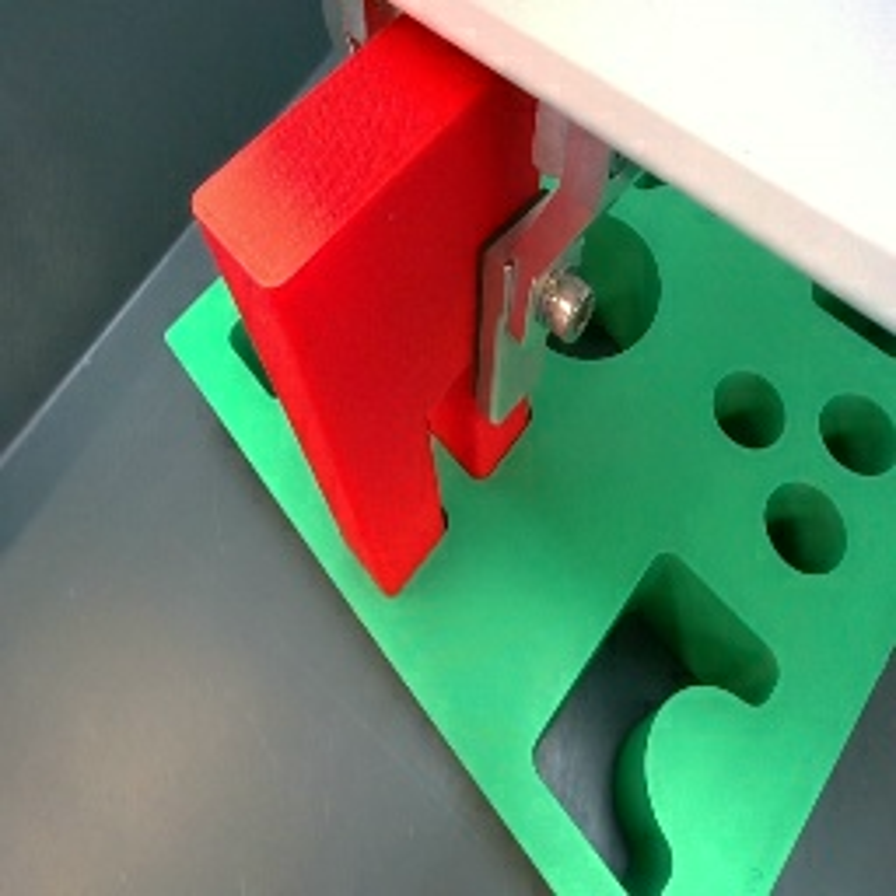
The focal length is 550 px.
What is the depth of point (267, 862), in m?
0.18
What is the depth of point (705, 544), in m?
0.16
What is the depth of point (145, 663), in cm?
21.3
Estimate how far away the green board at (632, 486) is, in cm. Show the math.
Actual span ≈ 17.0 cm
Edges: (389, 661), (850, 330)
Span in pixels = √((850 - 389)² + (661 - 330)²) = 568 px
Depth = focal length · actual span / span in pixels = 550 · 17.0 / 568 = 16.5 cm
